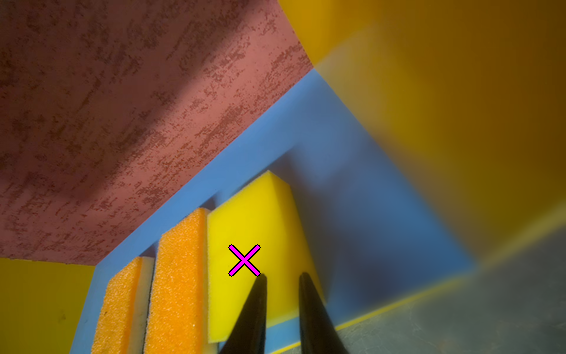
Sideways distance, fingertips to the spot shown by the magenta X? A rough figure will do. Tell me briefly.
Just about 0.02 m to the left.
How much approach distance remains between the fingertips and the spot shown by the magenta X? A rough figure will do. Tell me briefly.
0.03 m along the approach axis.
